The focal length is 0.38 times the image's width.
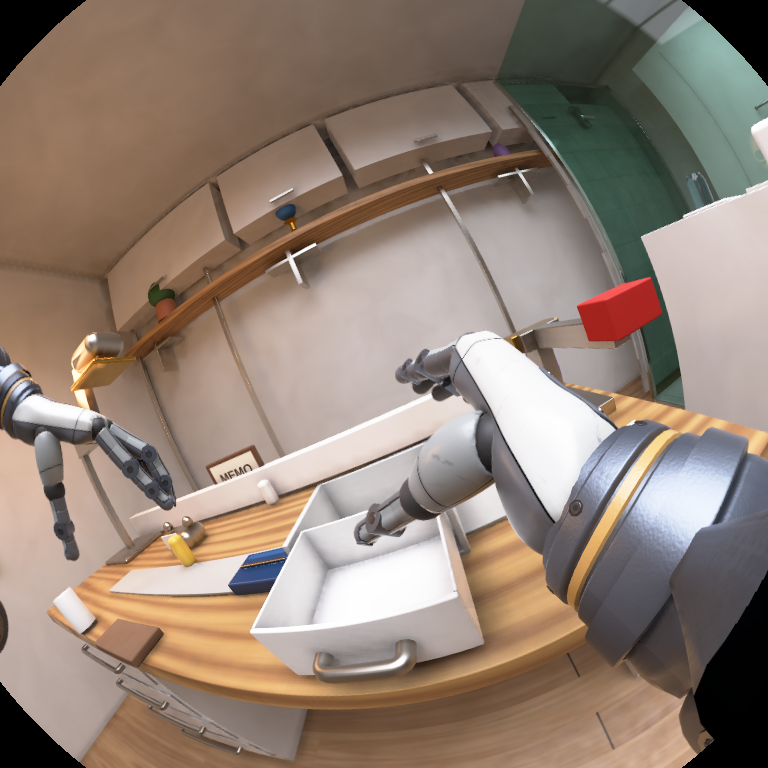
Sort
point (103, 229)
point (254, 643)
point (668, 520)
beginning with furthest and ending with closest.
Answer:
point (103, 229) > point (254, 643) > point (668, 520)

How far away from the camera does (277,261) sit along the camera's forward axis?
170.3 centimetres

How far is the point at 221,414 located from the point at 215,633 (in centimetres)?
200.2

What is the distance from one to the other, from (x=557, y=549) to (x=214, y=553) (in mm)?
731

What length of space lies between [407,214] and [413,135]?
0.570 metres

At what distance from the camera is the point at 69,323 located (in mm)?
1202

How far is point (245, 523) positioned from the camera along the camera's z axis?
25.77 inches

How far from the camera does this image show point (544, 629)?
0.146 metres

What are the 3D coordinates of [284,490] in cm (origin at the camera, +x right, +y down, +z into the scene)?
(-27.9, 29.9, 75.3)

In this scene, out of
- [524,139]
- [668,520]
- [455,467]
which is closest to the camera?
[668,520]

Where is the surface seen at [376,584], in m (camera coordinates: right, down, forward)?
(-0.008, 0.223, 0.273)

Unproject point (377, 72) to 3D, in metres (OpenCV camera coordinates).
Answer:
(-0.041, -1.976, 1.098)

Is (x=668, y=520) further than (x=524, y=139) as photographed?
No

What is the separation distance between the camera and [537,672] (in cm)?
46.6

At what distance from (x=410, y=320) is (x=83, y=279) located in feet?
8.873

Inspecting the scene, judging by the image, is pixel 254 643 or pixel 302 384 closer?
pixel 254 643

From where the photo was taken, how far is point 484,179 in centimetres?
161.4

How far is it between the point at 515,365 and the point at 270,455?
85.03 inches

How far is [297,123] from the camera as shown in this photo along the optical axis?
1357 mm

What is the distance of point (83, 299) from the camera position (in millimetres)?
1361

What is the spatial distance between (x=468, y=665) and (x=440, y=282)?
1915 millimetres

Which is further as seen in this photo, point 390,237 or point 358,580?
point 390,237

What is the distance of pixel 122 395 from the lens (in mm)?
1614
